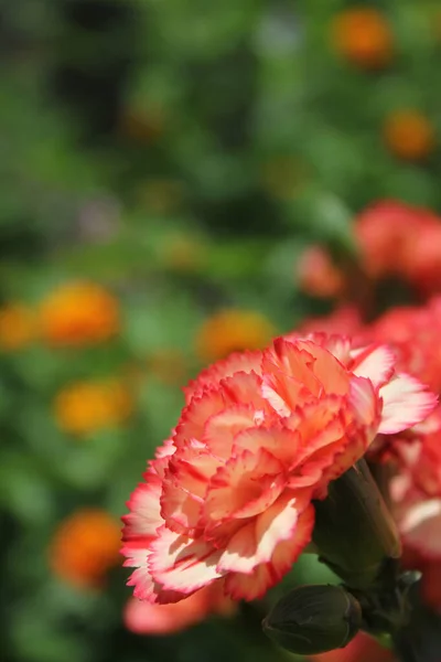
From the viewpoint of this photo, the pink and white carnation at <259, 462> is 26cm away.
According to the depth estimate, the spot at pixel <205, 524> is 26cm from the camera.
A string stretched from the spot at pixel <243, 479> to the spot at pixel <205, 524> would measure 1cm.
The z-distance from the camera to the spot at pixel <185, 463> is 26cm.
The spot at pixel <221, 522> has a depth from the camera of 26cm.
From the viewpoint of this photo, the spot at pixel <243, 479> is 26cm away.
